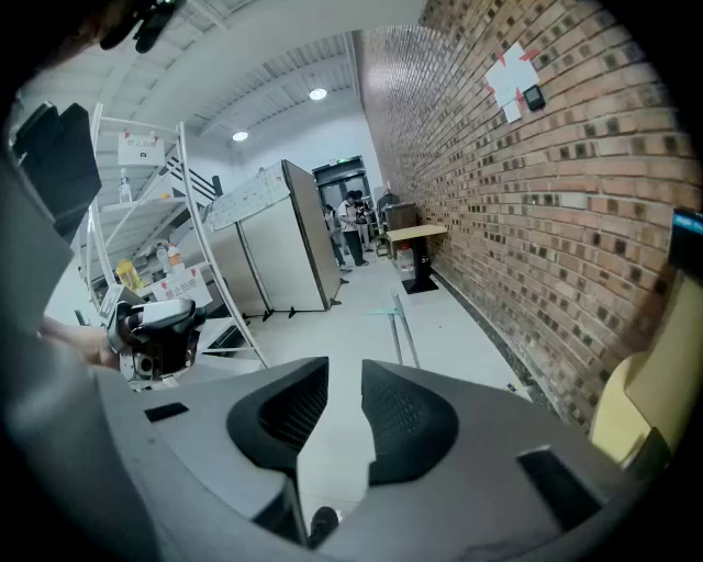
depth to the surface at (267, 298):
8 ft
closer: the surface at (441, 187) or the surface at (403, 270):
the surface at (441, 187)
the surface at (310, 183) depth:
7 ft
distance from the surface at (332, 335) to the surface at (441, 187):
6 ft
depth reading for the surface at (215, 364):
4 ft
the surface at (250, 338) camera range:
3 ft
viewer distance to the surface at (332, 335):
5 ft
